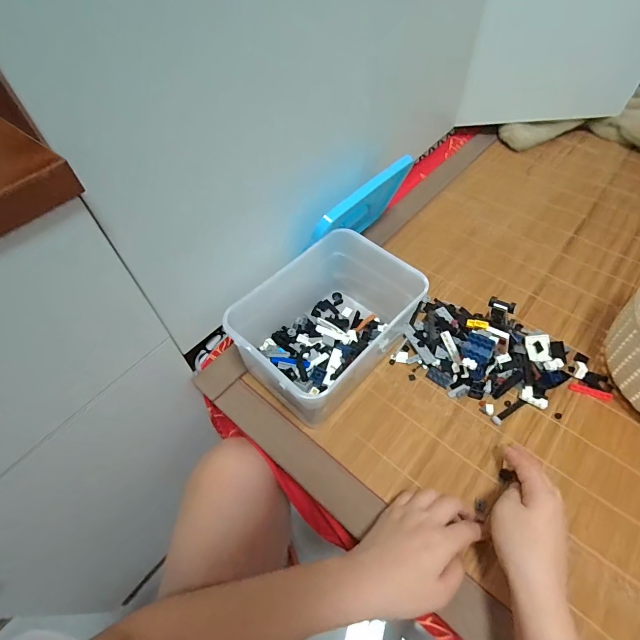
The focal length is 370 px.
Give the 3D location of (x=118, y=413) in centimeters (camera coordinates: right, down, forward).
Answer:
(-24.4, 11.3, 45.0)

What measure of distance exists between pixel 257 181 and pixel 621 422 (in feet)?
1.870

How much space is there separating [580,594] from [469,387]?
0.732 feet

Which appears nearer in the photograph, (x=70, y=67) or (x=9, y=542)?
(x=70, y=67)

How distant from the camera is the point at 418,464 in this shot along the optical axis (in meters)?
0.433

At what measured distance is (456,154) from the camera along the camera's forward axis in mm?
814

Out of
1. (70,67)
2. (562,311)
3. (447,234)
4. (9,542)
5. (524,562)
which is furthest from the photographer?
(447,234)

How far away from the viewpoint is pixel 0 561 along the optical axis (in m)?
0.413

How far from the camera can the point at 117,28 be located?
0.331 meters

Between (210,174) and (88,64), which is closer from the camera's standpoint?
(88,64)

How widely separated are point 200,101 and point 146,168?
0.127m

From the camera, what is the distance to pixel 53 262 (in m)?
0.313

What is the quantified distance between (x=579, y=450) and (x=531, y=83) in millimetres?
791

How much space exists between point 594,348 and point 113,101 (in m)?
0.637

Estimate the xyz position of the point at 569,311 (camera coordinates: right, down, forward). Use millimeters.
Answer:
(374, -12, 557)

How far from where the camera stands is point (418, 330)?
0.528 meters

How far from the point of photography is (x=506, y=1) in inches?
28.31

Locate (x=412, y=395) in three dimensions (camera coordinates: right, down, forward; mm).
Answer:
(120, 99, 484)

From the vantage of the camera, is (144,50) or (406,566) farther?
(144,50)

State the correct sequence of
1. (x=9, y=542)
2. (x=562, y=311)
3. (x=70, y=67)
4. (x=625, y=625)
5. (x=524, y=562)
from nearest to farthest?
(x=70, y=67), (x=524, y=562), (x=625, y=625), (x=9, y=542), (x=562, y=311)

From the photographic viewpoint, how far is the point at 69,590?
1.672 feet

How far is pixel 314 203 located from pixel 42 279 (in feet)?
1.299

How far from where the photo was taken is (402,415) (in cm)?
46.8
